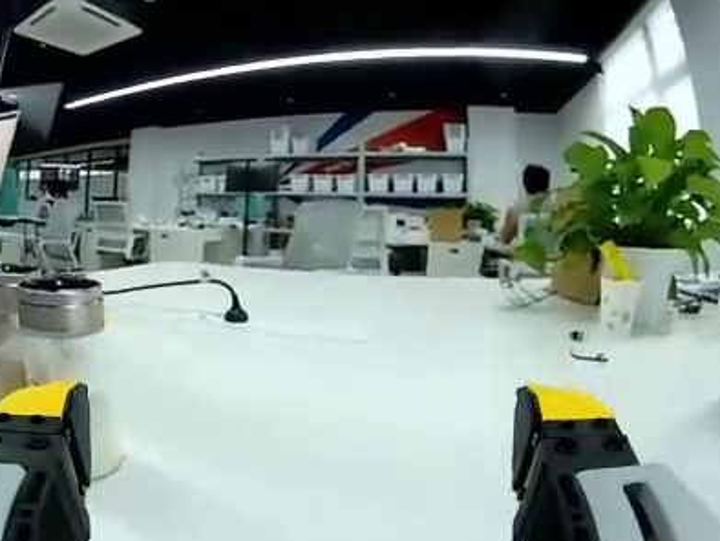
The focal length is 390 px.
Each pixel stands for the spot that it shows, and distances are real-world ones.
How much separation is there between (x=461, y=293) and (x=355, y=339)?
0.43 m

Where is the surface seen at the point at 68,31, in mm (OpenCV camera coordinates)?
(-2459, -1990, 2101)

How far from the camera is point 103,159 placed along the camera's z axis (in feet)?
14.56

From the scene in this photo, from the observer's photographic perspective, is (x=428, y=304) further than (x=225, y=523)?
Yes

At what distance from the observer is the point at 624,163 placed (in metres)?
0.52

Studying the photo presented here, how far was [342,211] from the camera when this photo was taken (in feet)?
6.40

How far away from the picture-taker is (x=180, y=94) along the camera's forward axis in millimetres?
4423

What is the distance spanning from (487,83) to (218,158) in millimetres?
3947

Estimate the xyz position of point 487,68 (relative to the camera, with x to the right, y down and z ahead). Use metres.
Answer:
(1.671, -2.426, 4.144)

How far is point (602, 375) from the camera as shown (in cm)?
36.3

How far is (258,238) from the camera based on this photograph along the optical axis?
5024mm

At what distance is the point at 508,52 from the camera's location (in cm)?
307.3

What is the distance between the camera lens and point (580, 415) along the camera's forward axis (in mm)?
87

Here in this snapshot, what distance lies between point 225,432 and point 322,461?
0.08 m

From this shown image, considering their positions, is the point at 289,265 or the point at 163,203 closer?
the point at 289,265

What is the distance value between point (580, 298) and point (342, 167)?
486.0cm

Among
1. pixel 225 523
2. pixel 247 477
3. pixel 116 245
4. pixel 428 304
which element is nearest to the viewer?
pixel 225 523

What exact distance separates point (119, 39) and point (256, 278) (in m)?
3.13

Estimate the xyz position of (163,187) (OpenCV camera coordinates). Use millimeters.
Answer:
(-2793, -1144, 4890)

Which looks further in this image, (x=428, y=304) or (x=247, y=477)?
(x=428, y=304)

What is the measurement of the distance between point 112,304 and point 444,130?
508.4 centimetres

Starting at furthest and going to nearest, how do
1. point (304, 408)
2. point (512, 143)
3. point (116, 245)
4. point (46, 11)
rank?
point (512, 143), point (116, 245), point (46, 11), point (304, 408)

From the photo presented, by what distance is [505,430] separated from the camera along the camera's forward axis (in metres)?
0.28
